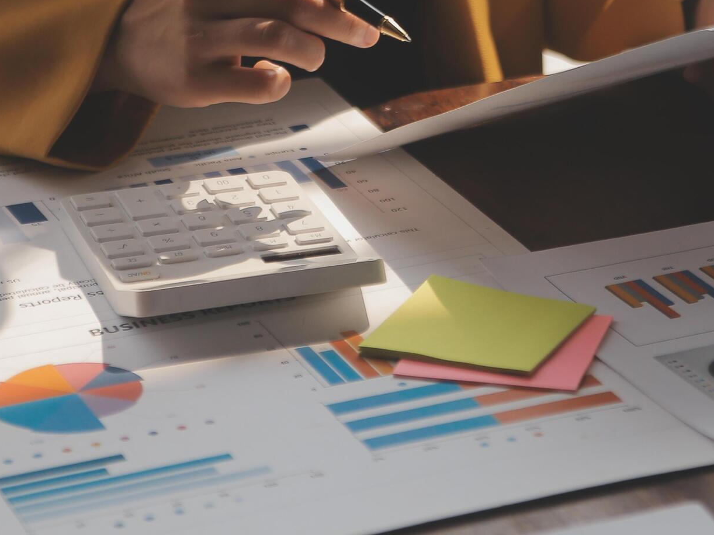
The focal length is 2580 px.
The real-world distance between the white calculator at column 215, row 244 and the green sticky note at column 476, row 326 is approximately 11 cm.
